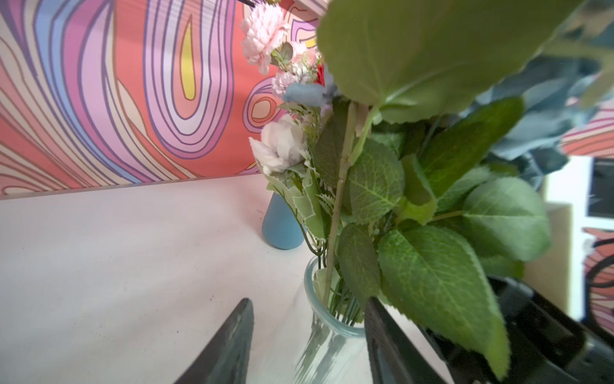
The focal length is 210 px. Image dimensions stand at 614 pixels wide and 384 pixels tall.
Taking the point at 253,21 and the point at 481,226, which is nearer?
the point at 481,226

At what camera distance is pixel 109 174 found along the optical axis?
0.447 metres

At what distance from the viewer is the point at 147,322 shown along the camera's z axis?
270 mm

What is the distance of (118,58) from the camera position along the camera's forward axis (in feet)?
1.235

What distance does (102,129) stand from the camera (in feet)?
1.332

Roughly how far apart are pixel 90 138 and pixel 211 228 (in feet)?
0.884

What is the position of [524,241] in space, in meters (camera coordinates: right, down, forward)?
(0.102, 0.023, 0.102)

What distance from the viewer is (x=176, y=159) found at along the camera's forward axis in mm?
524

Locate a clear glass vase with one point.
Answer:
(332, 335)

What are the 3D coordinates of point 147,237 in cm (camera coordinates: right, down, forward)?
(-27.7, 7.8, 36.7)

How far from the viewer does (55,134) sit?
0.368 m

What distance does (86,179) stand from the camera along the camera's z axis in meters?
0.424

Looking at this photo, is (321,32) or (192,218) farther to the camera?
(192,218)

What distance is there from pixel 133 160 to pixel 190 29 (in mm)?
281

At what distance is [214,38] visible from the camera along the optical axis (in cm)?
45.9

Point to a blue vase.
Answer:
(282, 229)

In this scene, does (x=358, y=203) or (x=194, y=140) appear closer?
(x=358, y=203)

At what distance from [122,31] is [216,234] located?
36.5 cm

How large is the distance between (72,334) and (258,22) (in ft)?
1.298
